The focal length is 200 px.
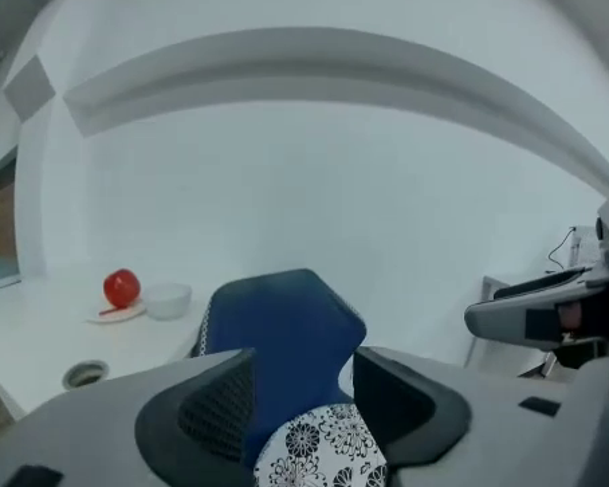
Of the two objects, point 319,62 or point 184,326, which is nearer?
point 184,326

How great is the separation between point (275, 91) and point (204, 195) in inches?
16.02

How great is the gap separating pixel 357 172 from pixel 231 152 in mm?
400

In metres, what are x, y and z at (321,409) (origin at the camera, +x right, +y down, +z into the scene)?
(0.042, 0.425, 0.426)

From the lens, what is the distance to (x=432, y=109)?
58.8 centimetres

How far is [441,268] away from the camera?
649 millimetres

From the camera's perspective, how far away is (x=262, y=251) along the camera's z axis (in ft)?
2.038

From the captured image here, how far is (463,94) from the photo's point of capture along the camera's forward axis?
57.9 centimetres

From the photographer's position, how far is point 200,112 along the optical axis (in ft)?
1.863

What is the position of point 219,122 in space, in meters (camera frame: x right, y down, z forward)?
(-0.275, -0.392, 0.575)

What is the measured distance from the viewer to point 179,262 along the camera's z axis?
618 millimetres

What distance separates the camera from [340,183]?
0.608 m

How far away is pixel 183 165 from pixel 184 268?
0.343 metres

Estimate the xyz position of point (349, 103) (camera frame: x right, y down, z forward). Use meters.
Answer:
(0.145, -0.458, 0.582)

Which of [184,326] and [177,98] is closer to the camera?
[184,326]

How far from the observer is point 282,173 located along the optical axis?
60.0 centimetres

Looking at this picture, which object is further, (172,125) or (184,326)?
(172,125)

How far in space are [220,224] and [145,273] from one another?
13.83 inches

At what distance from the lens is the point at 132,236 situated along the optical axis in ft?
1.984

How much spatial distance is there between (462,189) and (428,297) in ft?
1.377

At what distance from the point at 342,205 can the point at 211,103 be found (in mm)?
554
